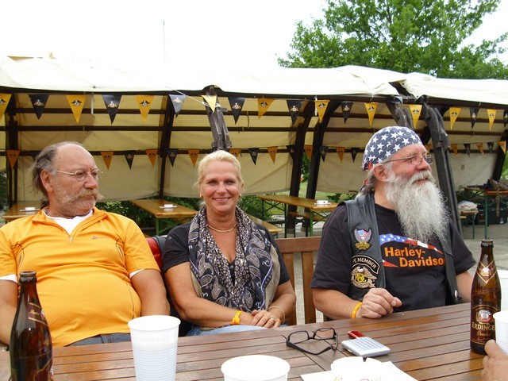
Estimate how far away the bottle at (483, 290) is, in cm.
121.7
